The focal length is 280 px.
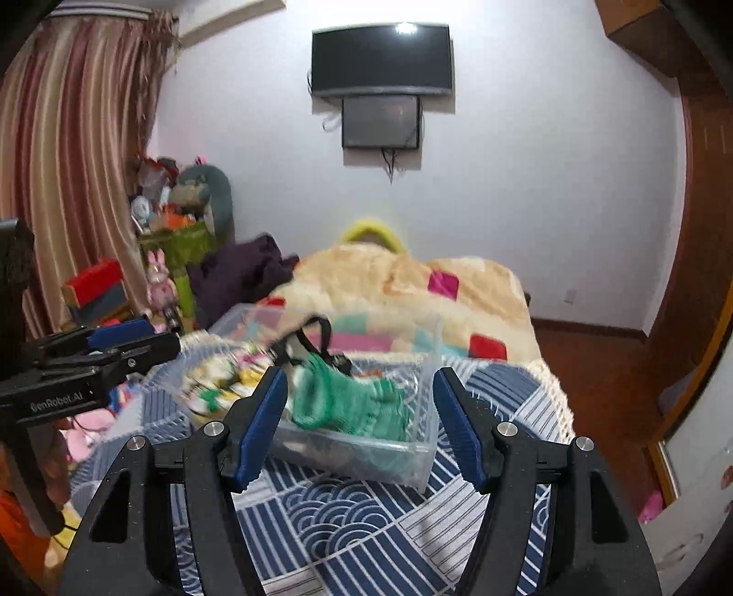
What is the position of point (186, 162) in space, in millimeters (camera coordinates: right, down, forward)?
(-1226, -1013, 1564)

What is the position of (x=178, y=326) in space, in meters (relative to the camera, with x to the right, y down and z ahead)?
(-0.634, 0.078, 0.859)

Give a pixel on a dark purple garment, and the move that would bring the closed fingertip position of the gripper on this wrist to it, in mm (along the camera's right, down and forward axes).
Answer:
(237, 270), offset (-337, -131, 612)

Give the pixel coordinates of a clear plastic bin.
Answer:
[412,451]

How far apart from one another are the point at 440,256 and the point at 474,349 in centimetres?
108.3

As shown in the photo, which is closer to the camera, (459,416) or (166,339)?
(459,416)

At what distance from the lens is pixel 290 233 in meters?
1.673

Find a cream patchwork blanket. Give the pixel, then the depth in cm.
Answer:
(412,275), 76.5 cm

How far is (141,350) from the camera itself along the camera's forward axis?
0.429ft

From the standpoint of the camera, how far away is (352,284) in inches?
30.18

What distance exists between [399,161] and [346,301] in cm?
99.8

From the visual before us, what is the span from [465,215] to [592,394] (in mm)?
1192

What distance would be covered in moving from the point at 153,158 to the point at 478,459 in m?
2.223

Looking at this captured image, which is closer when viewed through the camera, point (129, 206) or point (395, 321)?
point (395, 321)

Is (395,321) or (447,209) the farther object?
(447,209)

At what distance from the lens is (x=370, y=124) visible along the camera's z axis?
121.4 centimetres

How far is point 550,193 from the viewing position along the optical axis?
119.5cm

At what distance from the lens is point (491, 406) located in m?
0.249

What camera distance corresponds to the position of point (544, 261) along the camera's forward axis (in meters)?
1.380

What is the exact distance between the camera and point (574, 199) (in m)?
1.160
